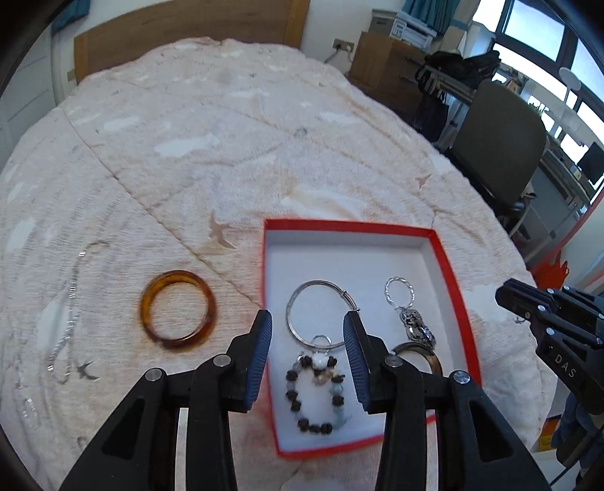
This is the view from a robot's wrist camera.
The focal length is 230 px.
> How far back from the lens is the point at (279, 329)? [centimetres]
About 19.9 centimetres.
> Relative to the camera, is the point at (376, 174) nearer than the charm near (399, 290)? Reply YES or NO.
NO
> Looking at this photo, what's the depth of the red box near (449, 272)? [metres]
Roughly 0.233 metres from the viewpoint.
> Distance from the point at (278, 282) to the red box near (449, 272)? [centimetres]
Just about 19.3 centimetres.
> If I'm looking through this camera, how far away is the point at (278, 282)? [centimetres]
Maybe 22.3 centimetres.
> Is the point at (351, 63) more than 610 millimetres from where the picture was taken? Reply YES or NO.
YES
